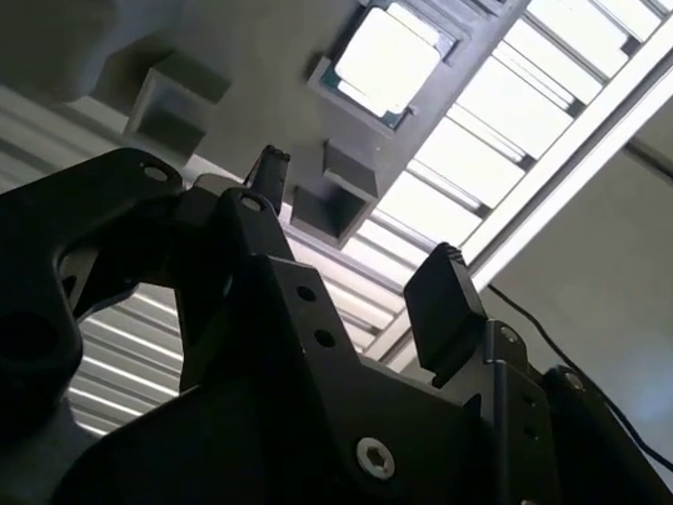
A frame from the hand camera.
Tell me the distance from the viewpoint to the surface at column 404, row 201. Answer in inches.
12.2 inches

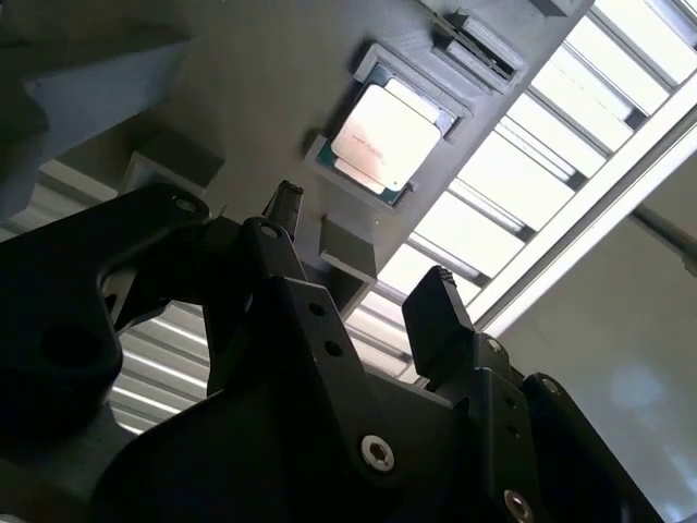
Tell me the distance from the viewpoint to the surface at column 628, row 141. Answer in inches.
9.0 inches

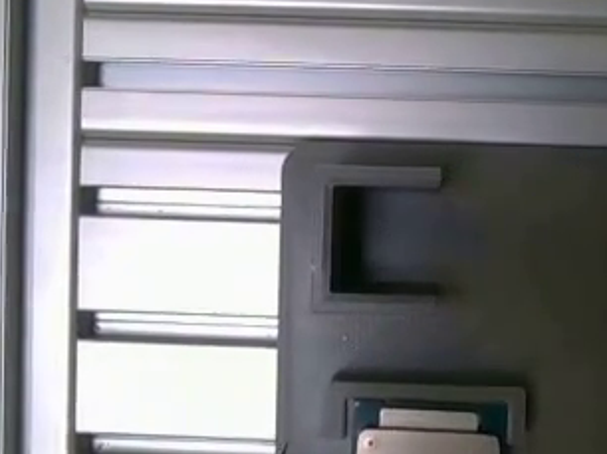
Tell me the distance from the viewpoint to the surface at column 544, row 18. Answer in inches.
9.4 inches

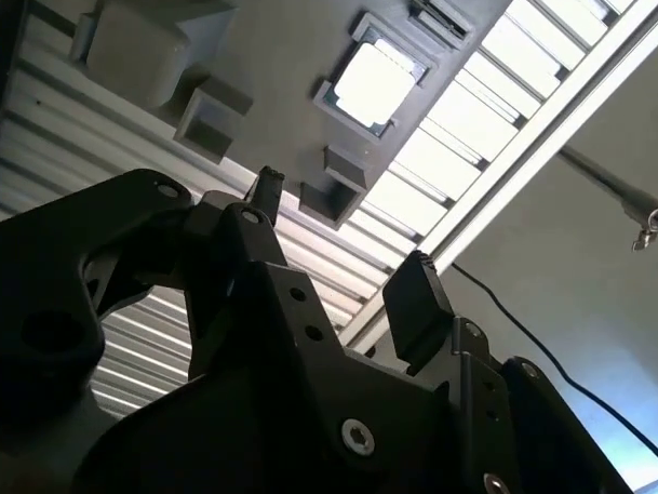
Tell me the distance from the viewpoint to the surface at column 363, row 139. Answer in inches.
12.2 inches

